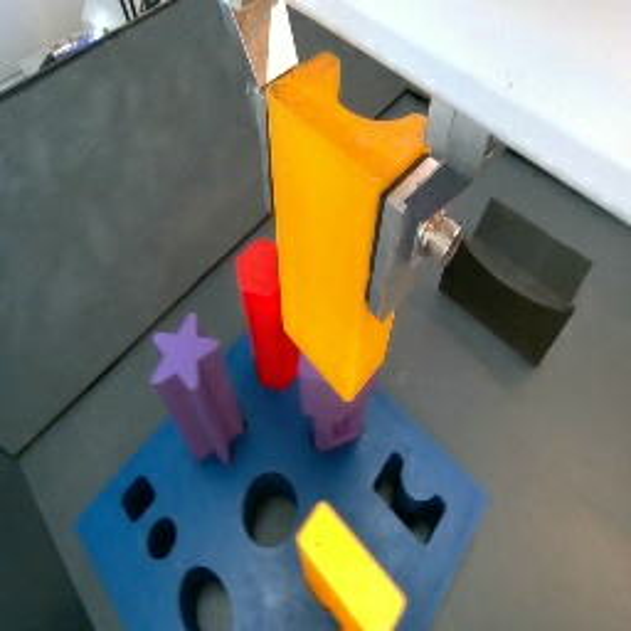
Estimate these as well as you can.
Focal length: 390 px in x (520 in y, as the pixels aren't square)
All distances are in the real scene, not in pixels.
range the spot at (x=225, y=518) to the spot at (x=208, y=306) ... 8 inches
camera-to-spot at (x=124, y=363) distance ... 16 inches
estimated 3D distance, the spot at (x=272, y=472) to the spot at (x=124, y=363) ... 8 inches
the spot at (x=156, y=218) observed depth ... 17 inches
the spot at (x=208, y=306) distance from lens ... 18 inches
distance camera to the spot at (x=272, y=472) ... 12 inches
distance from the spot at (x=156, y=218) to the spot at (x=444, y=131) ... 15 inches
